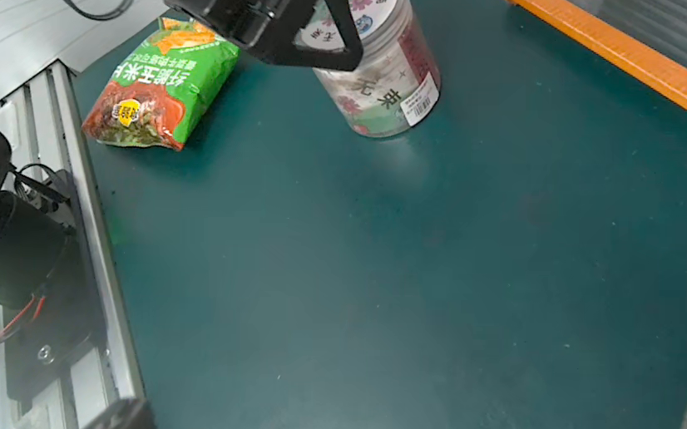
sensor-to-point at 534,301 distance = 32 centimeters.
the point at 355,244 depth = 39 centimeters.
the point at 438,123 distance from lens = 41 centimeters.
the point at 161,155-the point at 484,274 closer to camera = The point at 484,274.
camera-nearest of the point at 421,380 and the point at 350,145 = The point at 421,380.
